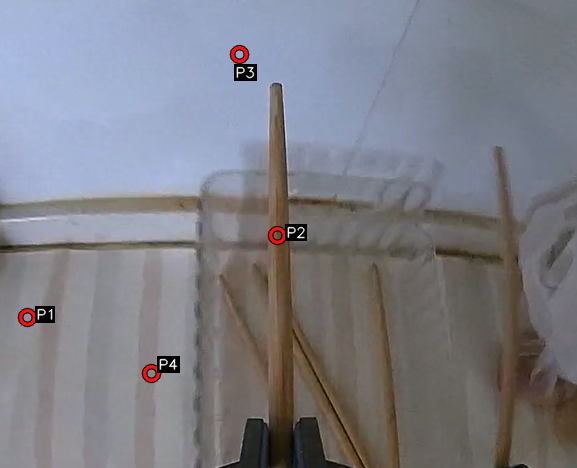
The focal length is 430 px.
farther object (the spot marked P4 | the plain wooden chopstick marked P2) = The spot marked P4
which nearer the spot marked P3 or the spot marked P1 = The spot marked P3
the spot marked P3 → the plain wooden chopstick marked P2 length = 0.109 m
